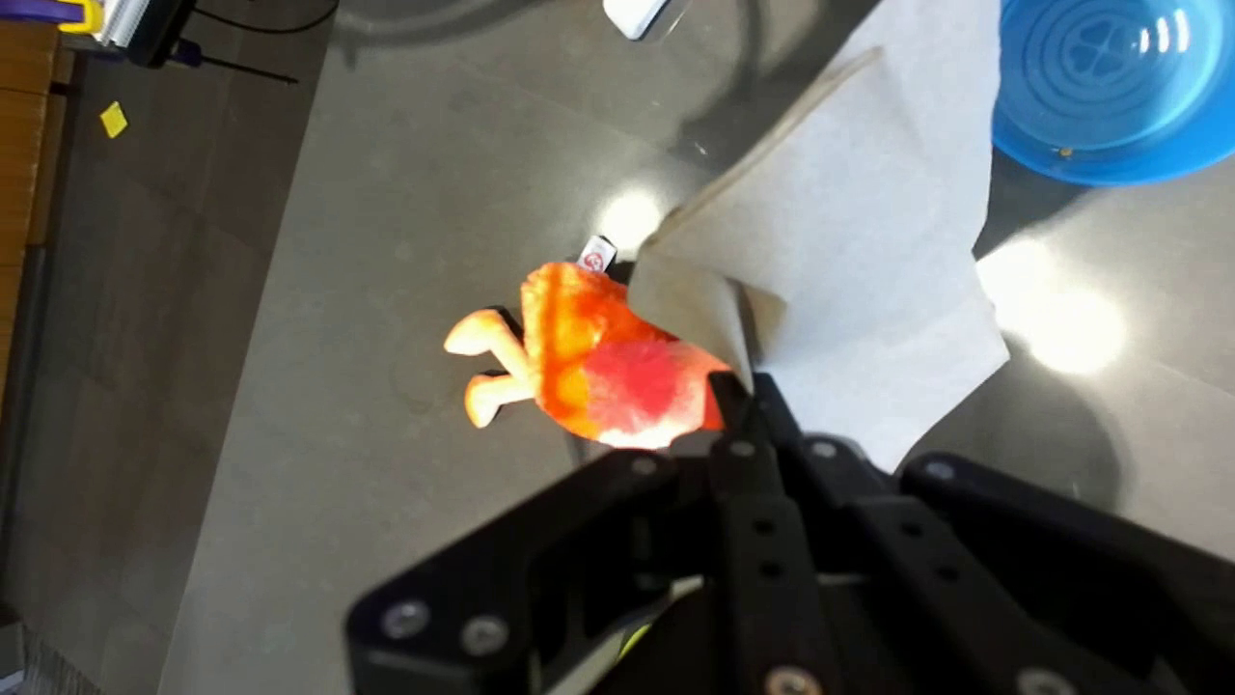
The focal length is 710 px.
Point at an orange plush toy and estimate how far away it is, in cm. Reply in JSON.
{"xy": [568, 337], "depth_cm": 33.6}
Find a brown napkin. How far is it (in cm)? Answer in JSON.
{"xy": [854, 240], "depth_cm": 14.9}
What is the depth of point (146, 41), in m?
0.613
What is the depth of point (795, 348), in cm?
16.3
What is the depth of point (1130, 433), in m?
0.324
